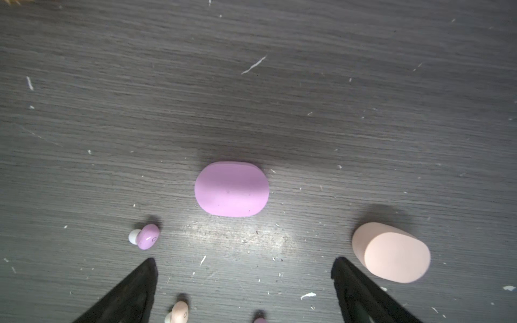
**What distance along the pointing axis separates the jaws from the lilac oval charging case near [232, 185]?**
56 millimetres

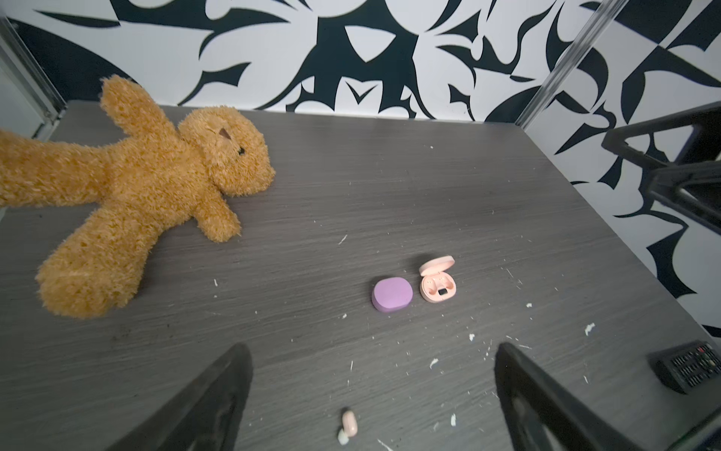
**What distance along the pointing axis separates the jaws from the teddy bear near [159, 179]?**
247 millimetres

